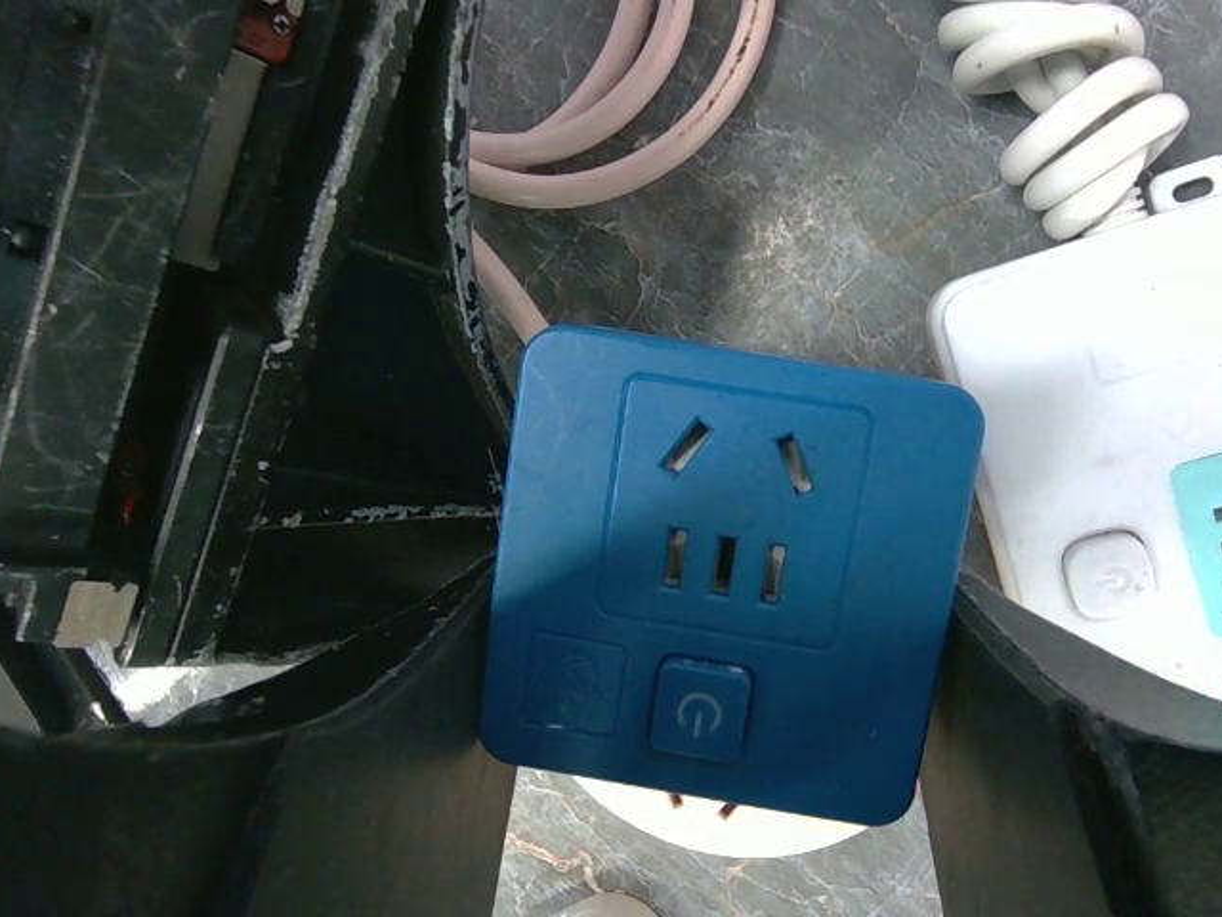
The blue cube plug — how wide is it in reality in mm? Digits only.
58
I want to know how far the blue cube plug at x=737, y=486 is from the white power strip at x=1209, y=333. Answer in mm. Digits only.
96
